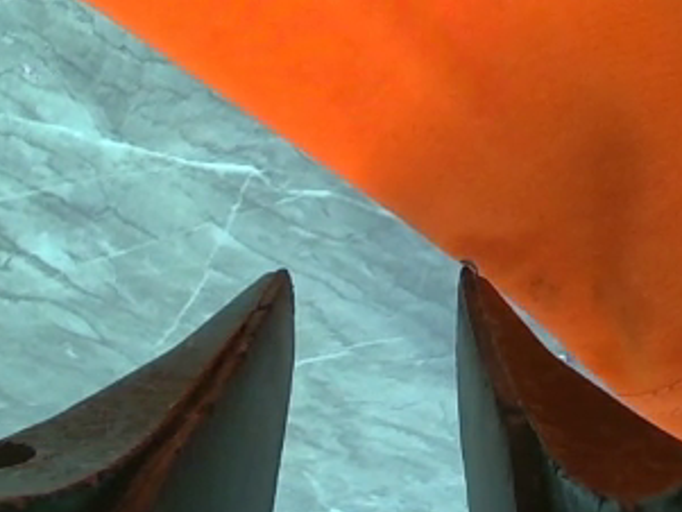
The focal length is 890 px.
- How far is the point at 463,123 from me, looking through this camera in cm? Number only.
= 15
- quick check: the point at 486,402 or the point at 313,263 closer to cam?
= point at 486,402
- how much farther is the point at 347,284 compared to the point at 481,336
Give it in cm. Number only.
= 8
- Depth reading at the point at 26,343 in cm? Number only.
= 23
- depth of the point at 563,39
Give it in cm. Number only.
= 14
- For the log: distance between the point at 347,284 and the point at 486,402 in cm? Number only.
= 10
